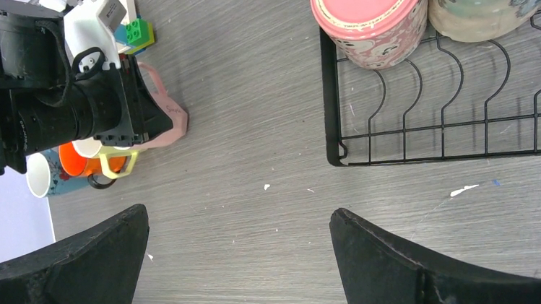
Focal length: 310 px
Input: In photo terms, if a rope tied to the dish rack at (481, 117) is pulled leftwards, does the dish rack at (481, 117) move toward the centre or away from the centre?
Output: Toward the centre.
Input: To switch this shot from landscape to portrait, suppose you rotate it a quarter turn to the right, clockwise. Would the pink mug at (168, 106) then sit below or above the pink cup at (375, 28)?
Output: Above.
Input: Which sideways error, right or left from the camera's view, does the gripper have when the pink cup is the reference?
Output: Left.
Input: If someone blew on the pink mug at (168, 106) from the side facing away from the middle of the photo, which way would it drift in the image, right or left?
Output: Right.
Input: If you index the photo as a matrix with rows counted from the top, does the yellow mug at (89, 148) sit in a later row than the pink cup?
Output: Yes.
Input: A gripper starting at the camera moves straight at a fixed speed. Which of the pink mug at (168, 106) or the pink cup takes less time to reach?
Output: The pink cup.
